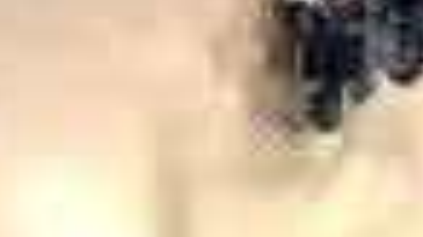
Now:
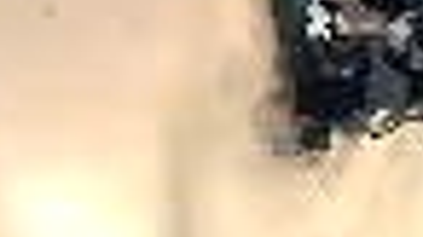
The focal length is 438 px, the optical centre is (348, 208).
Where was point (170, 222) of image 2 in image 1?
[170, 220]
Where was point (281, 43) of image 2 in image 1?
[283, 27]
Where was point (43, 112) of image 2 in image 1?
[38, 106]
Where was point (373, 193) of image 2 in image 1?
[370, 186]
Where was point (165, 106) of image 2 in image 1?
[164, 100]
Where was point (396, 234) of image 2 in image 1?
[398, 230]
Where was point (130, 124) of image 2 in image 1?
[128, 118]
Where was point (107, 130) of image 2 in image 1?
[104, 124]
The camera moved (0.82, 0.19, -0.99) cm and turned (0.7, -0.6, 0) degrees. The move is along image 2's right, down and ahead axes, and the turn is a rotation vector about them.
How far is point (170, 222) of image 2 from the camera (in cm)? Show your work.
Same point in image 1: (170, 220)
Lens distortion: too large to triangulate
Depth ≈ 37.2 cm
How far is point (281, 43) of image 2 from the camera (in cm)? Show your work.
Same point in image 1: (283, 27)
Lens distortion: too large to triangulate
Depth ≈ 45.2 cm
